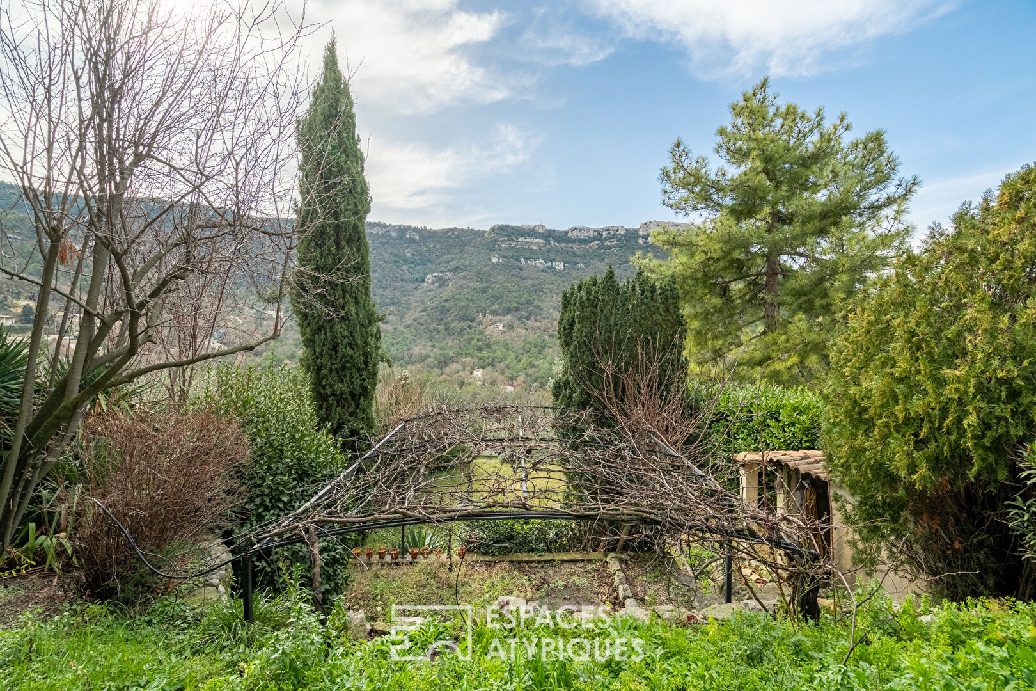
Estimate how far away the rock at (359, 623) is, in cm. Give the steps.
Opposite edges: (358, 609), (358, 640)
Real span ≈ 25.7 cm
Span in the image = 640 - 609 = 31 px
Focal length ≈ 480 px
Depth = focal length × real span / span in the image = 480 × 25.7 / 31 = 397.9 cm
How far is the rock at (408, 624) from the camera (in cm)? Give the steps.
Opposite edges: (390, 623), (423, 623)
Real span ≈ 23.9 cm
Span in the image = 423 - 390 = 33 px
Depth = focal length × real span / span in the image = 480 × 23.9 / 33 = 347.6 cm
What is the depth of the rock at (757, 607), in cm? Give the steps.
Opposite edges: (741, 604), (778, 603)
Real span ≈ 35.1 cm
Span in the image = √((778 - 741)² + (604 - 603)²) = 37 px
Depth = focal length × real span / span in the image = 480 × 35.1 / 37 = 455.4 cm
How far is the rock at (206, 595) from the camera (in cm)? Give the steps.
Opposite edges: (187, 603), (226, 589)
Real span ≈ 31.5 cm
Span in the image = √((226 - 187)² + (603 - 589)²) = 41 px
Depth = focal length × real span / span in the image = 480 × 31.5 / 41 = 368.8 cm
